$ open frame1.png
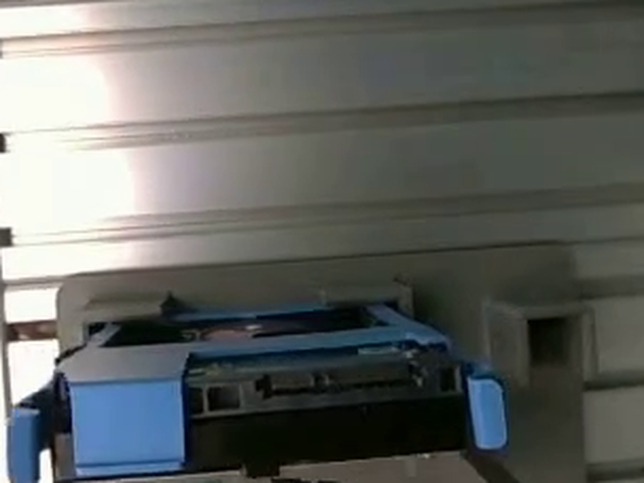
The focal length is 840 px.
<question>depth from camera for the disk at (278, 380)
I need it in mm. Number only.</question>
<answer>203</answer>
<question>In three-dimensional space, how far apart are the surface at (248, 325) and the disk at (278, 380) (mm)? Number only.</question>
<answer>99</answer>
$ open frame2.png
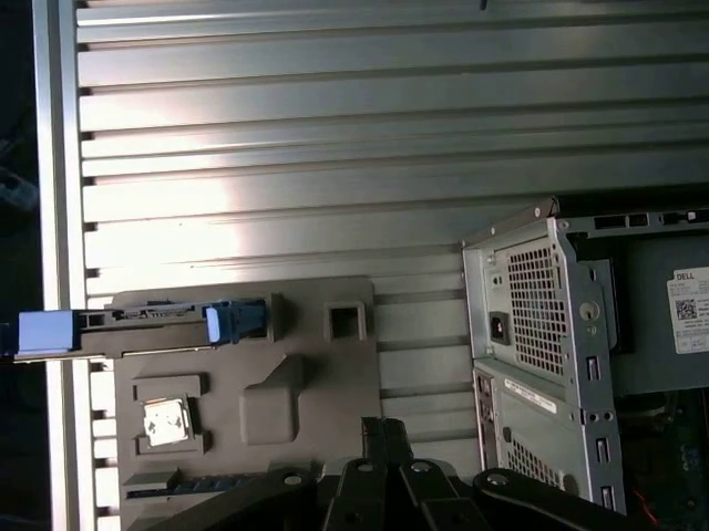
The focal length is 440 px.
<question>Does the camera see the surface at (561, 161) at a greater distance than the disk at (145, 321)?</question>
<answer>Yes</answer>
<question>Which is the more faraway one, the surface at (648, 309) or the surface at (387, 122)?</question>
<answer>surface at (387, 122)</answer>
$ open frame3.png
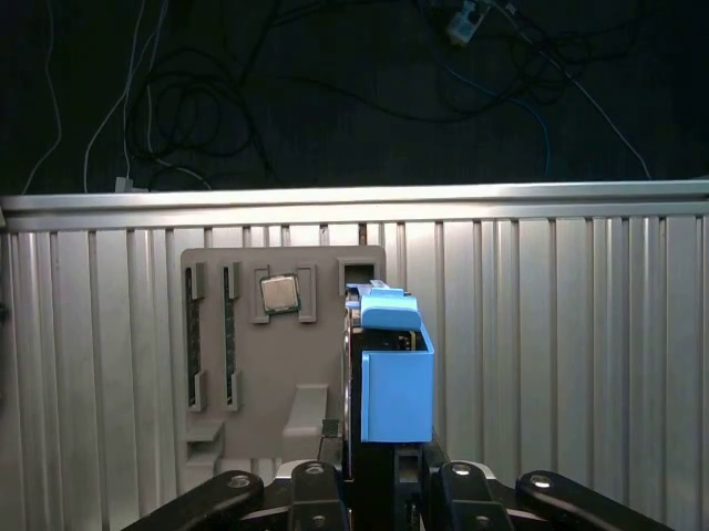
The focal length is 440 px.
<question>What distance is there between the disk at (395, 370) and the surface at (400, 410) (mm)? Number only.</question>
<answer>10</answer>
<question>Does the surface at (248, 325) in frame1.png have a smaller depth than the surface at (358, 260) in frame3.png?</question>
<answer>Yes</answer>
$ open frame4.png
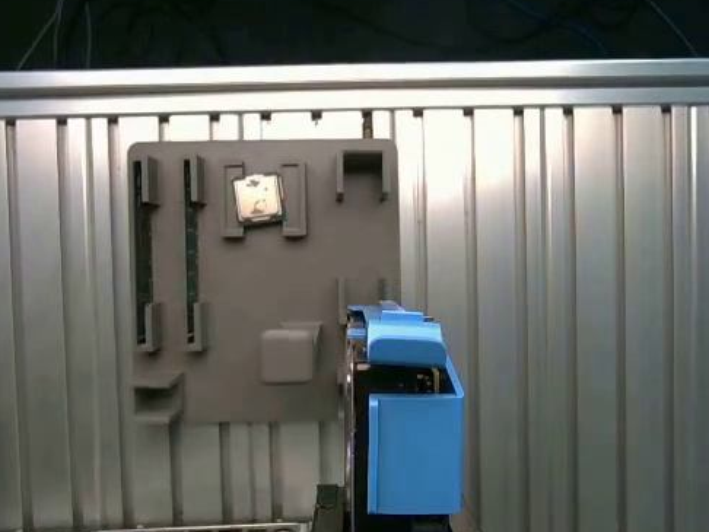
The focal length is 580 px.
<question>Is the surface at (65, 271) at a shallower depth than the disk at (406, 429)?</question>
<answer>No</answer>
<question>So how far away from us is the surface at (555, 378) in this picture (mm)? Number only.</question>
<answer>457</answer>
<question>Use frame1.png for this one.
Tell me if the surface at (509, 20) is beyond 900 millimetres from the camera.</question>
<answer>No</answer>
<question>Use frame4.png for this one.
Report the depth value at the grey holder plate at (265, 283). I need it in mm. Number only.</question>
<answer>445</answer>
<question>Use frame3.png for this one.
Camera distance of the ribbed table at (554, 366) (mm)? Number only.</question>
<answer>463</answer>
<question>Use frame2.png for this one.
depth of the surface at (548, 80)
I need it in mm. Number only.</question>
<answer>390</answer>
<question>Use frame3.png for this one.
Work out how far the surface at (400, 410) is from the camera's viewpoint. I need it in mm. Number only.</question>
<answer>114</answer>
